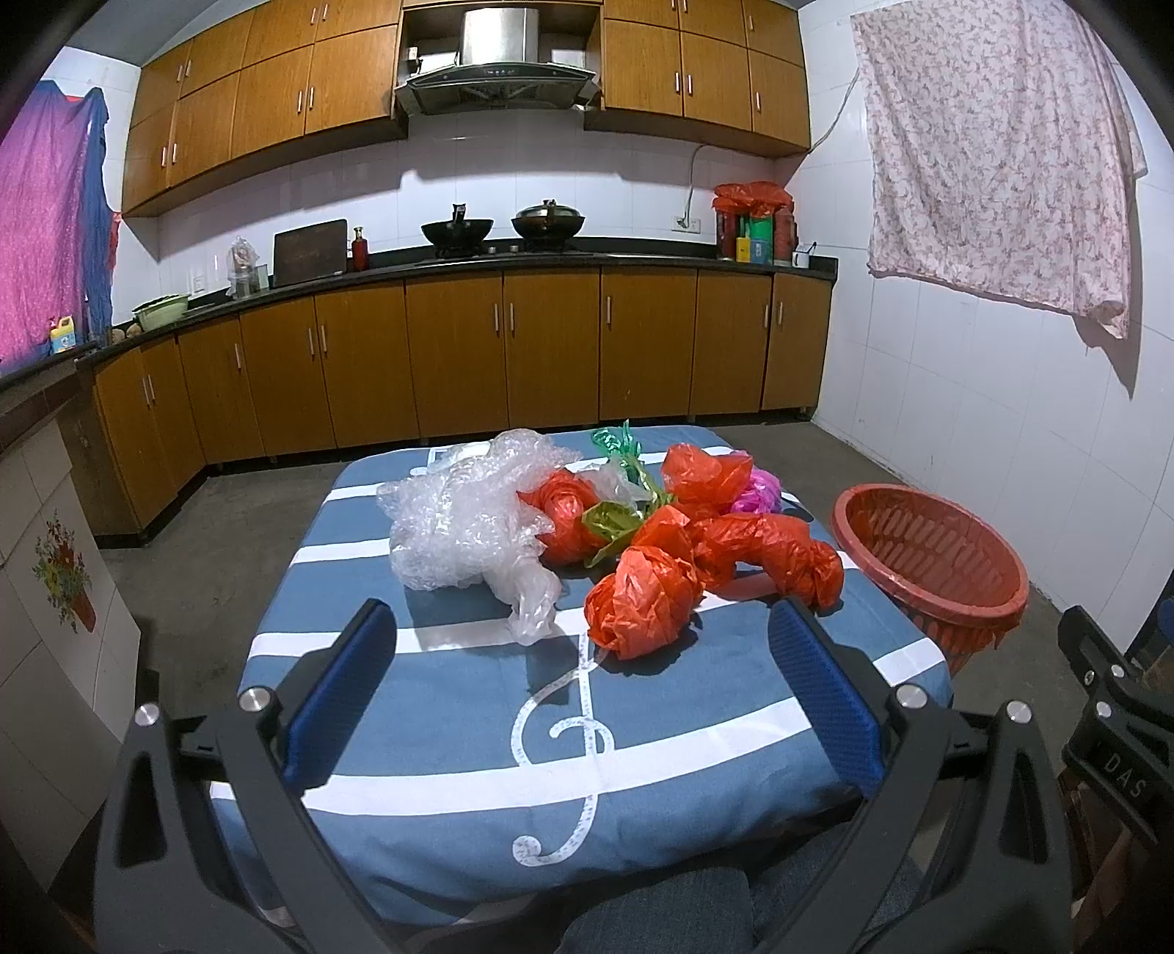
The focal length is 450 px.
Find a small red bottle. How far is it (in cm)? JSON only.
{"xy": [360, 243], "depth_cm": 170.7}
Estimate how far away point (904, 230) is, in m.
1.230
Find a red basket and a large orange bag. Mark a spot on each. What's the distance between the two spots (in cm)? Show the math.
Red basket: at (955, 577), depth ~ 45.0 cm
Large orange bag: at (564, 494), depth ~ 37.9 cm
Gap across the image ~ 53.7 cm
Depth gap = 45.0 - 37.9 = 7.1 cm
Straight-line distance = sqrt(gap across the image**2 + depth gap**2) = sqrt(53.7**2 + 7.1**2) = 54.2 cm
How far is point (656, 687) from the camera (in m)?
0.274
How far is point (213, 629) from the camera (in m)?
0.853
